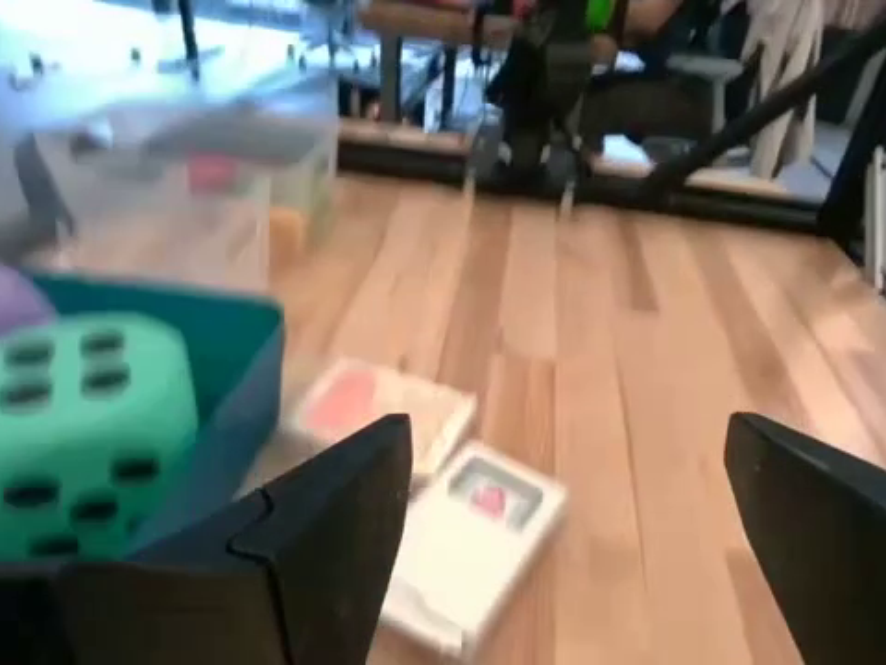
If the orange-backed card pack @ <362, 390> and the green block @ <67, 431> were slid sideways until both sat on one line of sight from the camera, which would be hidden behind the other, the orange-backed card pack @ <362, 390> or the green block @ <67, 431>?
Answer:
the orange-backed card pack
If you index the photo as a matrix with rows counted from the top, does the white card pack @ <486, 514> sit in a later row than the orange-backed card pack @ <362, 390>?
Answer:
yes
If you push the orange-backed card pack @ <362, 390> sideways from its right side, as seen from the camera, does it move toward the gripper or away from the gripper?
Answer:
away from the gripper
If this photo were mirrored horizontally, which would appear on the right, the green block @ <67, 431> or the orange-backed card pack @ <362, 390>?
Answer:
the green block
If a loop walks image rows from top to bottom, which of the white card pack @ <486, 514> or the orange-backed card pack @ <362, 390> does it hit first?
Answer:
the orange-backed card pack
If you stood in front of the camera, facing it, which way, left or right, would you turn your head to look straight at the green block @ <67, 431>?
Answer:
right
